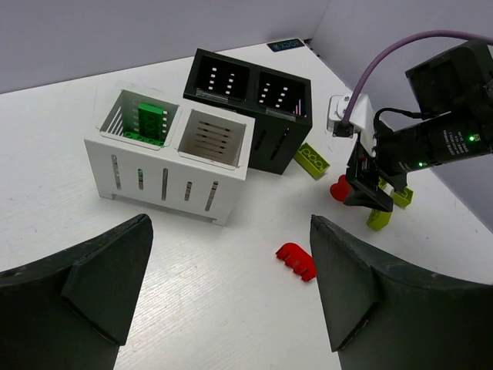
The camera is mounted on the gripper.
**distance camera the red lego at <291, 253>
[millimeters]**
About 432 mm

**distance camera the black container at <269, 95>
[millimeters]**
About 513 mm

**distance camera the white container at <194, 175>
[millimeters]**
About 364 mm

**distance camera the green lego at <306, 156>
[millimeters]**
About 557 mm

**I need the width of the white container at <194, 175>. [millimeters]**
About 185 mm

